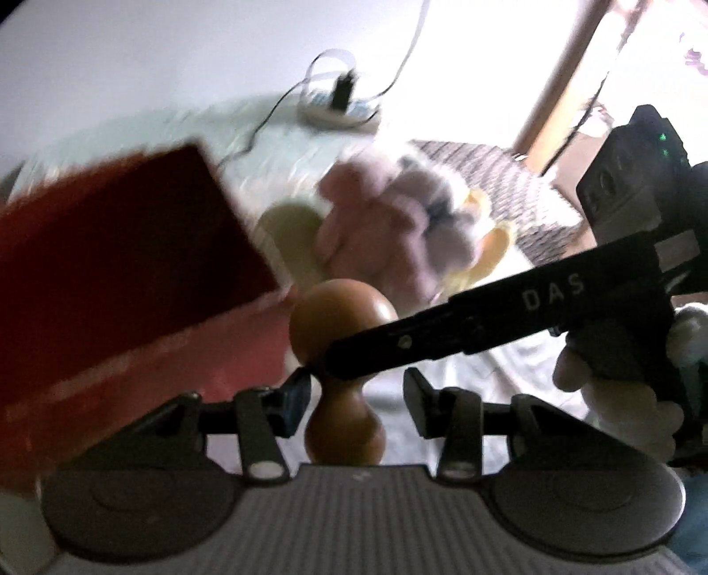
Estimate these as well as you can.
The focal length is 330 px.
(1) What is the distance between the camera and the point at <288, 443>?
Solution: Approx. 245 millimeters
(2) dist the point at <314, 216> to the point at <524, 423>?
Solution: Approx. 280 millimeters
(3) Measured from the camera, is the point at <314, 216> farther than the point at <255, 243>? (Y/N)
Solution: Y
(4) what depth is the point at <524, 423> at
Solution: Approx. 76 millimeters
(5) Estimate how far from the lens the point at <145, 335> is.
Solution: Approx. 254 millimeters
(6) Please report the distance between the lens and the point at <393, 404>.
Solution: Approx. 292 millimeters
